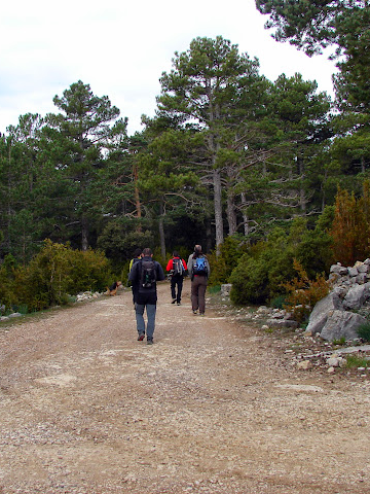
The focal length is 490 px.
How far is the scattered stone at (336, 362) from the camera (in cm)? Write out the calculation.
Edges: (326, 362), (346, 362)
Real span ≈ 28.0 cm
Apparent span = 346 - 326 = 20 px
Distance from the camera = focal length * real span / apparent span = 490 * 28.0 / 20 = 686.0 cm
